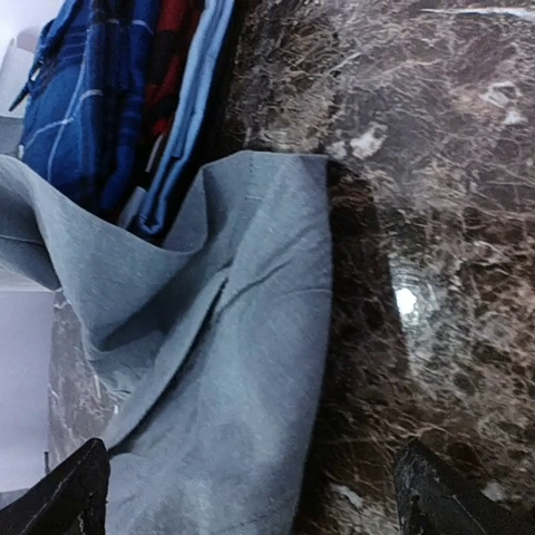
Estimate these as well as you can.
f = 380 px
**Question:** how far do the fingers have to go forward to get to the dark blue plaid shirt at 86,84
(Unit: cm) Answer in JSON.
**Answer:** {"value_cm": 13.5}

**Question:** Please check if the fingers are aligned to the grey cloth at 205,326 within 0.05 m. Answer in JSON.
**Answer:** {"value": true}

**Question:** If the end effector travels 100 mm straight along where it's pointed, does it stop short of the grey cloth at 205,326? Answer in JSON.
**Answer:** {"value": false}

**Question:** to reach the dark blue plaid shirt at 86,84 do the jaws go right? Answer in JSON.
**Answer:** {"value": false}

